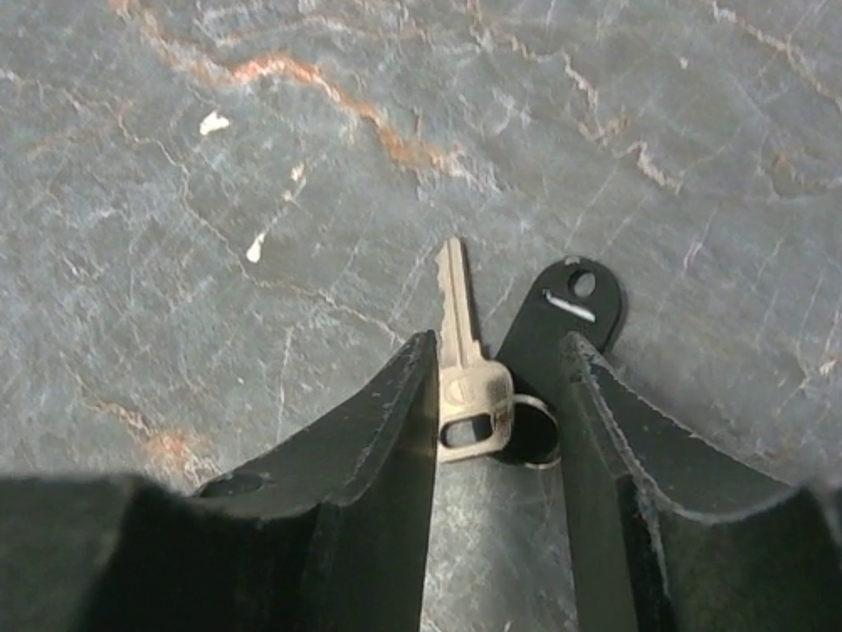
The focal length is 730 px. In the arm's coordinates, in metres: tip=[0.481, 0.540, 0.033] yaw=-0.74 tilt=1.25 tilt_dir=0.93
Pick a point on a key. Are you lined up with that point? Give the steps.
Key: at (474, 379)
Going straight down, the gripper lands at: (515, 361)
Offset right in the picture: about -0.009 m
Offset up in the picture: about -0.003 m
Picture right, in the arm's axes = (cos(yaw), sin(yaw)) = (cos(-0.74), sin(-0.74)) = (0.738, -0.674)
Picture up, in the arm's axes = (-sin(yaw), cos(yaw)) = (0.674, 0.738)
Move = offset right * picture right + offset up * picture up = -0.009 * (0.738, -0.674) + (-0.003) * (0.674, 0.738) = (-0.009, 0.004) m
New position = tip + move = (0.481, 0.540) + (-0.009, 0.004) = (0.472, 0.544) m
Distance to move = sqrt((-0.009)^2 + 0.004^2) = 0.010 m
Lined up (within 0.02 m)? 0.010 < 0.02, so yes
